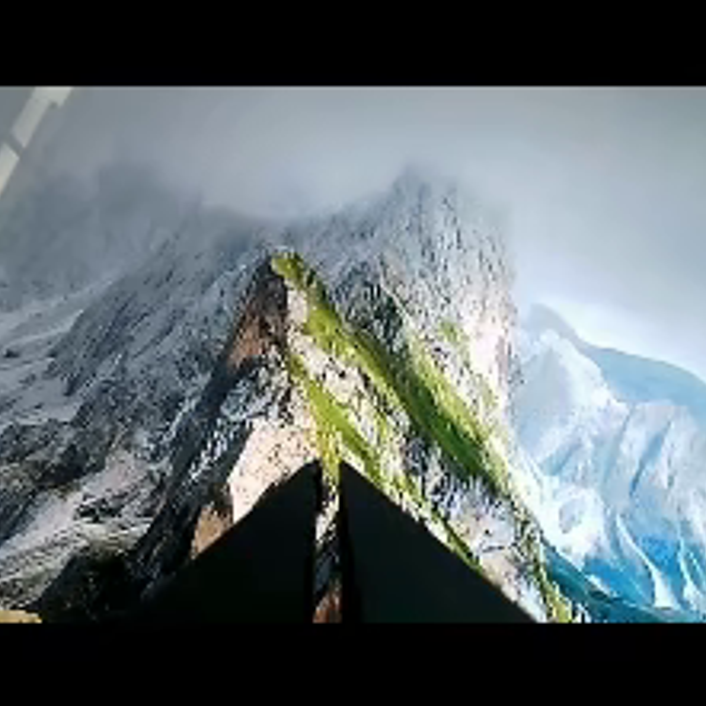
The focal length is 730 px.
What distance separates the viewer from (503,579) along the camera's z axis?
0.55 m

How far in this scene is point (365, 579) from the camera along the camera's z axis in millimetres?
114

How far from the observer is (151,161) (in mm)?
766

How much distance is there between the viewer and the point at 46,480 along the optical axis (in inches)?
24.97

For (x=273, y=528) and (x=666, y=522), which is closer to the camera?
(x=273, y=528)

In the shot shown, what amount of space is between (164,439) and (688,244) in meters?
0.47

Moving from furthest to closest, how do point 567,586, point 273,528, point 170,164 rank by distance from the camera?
point 170,164
point 567,586
point 273,528

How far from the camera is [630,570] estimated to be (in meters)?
0.54

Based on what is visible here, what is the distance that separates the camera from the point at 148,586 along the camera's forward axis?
58.0 centimetres

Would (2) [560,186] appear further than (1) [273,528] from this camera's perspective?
Yes

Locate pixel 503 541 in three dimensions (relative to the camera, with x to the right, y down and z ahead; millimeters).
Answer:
(115, 145, 563)

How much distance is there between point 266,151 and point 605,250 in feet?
1.11

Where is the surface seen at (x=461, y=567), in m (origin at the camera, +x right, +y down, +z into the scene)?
(0.017, 0.033, 0.112)

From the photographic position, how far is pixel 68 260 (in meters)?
0.73

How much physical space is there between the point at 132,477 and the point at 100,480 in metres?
0.03

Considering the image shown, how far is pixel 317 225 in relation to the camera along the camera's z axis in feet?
2.31

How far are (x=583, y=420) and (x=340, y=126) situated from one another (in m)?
0.38

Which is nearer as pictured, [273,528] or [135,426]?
[273,528]

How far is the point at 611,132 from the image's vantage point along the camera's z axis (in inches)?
27.22

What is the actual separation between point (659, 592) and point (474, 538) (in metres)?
0.13

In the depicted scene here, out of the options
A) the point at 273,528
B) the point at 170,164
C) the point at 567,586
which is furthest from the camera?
the point at 170,164

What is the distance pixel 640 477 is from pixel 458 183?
12.14 inches

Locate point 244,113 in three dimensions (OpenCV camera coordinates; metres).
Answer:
(-0.113, -0.249, 0.774)
